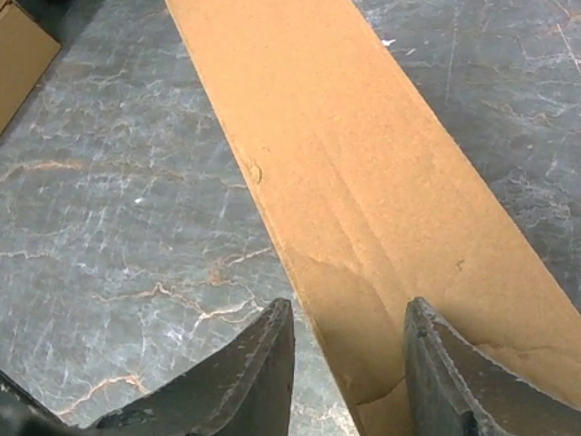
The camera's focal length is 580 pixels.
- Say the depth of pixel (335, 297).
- 158 mm.
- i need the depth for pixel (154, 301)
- 420 mm.
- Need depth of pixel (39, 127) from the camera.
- 561 mm.
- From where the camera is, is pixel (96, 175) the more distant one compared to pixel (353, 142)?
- Yes.
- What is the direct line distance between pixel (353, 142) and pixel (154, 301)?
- 279 mm.
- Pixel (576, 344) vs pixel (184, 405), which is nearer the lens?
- Pixel (184, 405).
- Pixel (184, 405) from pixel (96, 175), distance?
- 448 mm.
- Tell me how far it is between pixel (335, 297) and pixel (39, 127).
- 481 mm.
